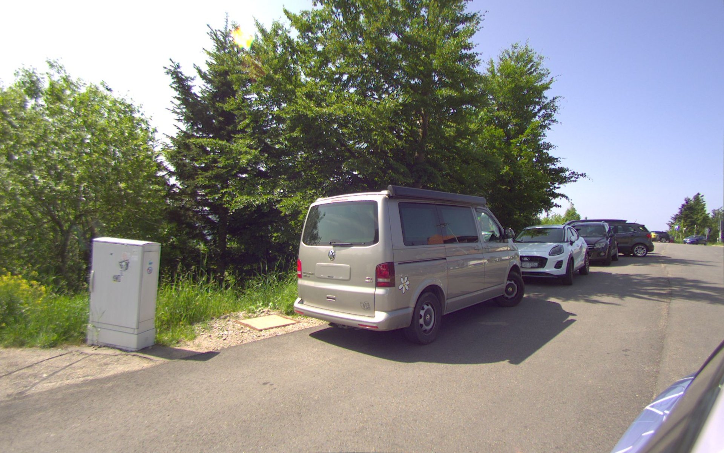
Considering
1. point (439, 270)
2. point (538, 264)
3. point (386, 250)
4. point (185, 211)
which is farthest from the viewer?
point (185, 211)

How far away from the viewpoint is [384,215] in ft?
15.0

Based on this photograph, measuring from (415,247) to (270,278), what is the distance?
3.95 meters

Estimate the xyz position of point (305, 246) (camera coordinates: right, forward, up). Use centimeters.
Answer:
(-74, 538, -33)

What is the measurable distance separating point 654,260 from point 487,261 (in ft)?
44.9

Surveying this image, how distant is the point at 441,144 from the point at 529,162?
565 centimetres

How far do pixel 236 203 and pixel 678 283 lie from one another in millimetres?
11054

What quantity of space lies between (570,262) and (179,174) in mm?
11758

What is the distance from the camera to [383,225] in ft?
14.7

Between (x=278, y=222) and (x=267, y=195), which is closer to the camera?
(x=267, y=195)

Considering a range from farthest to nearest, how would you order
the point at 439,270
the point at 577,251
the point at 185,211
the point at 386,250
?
the point at 185,211
the point at 577,251
the point at 439,270
the point at 386,250

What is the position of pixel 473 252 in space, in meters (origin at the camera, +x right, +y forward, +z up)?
(1.81, 5.84, -0.46)

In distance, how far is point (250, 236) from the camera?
11627 mm

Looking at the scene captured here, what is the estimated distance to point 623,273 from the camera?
1113 cm

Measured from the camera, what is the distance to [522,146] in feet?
51.0

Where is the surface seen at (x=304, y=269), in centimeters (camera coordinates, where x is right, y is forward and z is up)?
(-76, 543, -66)

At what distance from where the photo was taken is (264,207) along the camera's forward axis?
11.0 meters

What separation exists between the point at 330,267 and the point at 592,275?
9.82 m

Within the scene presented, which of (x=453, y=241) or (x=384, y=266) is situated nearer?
(x=384, y=266)

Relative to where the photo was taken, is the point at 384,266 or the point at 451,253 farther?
the point at 451,253

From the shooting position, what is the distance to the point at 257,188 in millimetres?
9454

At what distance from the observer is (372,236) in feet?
14.7

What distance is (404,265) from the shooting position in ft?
15.0
